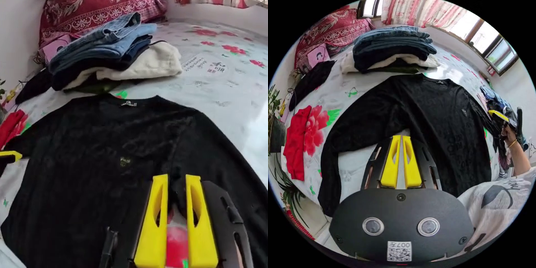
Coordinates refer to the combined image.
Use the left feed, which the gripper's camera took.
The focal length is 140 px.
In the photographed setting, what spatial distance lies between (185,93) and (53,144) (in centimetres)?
43.2

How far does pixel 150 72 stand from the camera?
0.496 meters

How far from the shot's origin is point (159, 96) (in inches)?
16.76

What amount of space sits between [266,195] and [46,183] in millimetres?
516

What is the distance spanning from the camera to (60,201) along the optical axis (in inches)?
11.59

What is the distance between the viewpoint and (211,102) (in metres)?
0.382

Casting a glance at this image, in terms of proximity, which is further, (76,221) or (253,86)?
(253,86)

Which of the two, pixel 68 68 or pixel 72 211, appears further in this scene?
pixel 68 68

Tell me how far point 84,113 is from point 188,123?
1.084ft

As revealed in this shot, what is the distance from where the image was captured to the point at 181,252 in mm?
168

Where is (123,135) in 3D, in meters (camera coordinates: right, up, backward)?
(-0.026, -0.003, -0.367)

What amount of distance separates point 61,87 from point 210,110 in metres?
0.596

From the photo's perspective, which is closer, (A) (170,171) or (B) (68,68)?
(A) (170,171)

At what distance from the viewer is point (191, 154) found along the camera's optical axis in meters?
0.280

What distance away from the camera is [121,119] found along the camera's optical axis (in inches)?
16.17

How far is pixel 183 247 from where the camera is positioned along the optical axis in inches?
6.76

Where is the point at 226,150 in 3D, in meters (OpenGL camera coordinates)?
(0.199, -0.027, -0.269)
